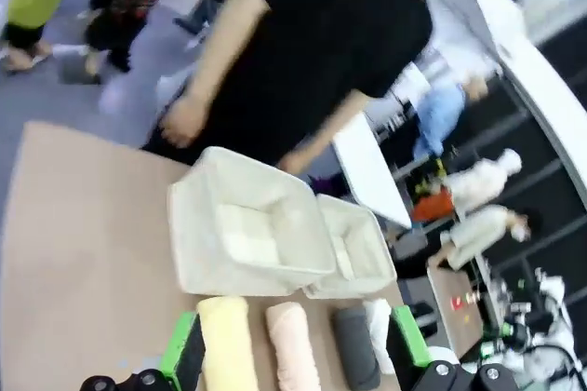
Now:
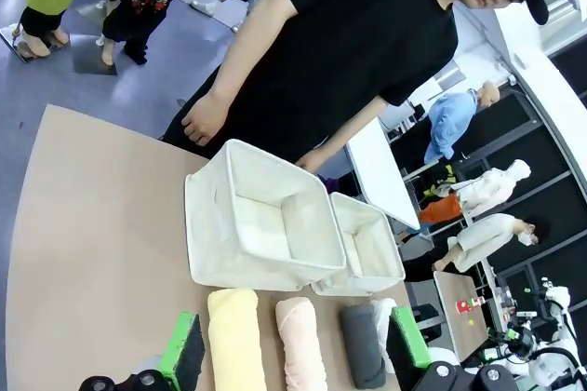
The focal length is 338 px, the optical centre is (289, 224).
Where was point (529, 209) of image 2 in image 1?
[522, 202]
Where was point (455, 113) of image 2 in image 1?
[443, 107]
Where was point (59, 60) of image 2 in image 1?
[43, 71]
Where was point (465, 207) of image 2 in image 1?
[457, 202]
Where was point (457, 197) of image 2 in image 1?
[448, 193]
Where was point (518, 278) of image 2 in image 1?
[512, 271]
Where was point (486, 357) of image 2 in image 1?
[483, 354]
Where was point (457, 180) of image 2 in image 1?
[448, 174]
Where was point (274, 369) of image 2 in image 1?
[267, 374]
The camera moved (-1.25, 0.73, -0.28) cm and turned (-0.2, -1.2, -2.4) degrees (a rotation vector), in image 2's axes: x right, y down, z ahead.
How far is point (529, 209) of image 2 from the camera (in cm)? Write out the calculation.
Match in image 1: (522, 202)
Lens distortion: too large to triangulate
Estimated depth: about 376.0 cm
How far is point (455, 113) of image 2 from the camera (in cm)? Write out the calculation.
Match in image 1: (443, 107)
Lens distortion: too large to triangulate
Estimated depth: about 213.1 cm
